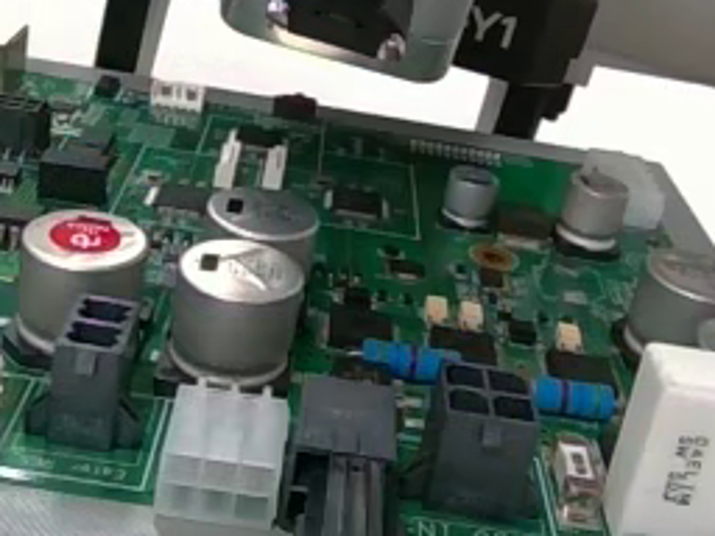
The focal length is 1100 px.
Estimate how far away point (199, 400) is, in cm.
13.8
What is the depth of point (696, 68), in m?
1.726
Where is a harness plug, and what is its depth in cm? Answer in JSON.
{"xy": [342, 515], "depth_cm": 12.2}
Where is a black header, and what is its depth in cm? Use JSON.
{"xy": [336, 420], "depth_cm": 13.5}
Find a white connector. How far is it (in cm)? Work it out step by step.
Position in the image: (216, 470)
Endpoints: (213, 523), (231, 390)
Size in the image = sqrt((231 - 213)**2 + (523 - 390)**2) = 134 px
Actual size ~ 1.6 cm
Distance from the camera = focal length * actual size / size in the image = 1100 * 1.6 / 134 = 13.1 cm
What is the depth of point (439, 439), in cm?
13.9
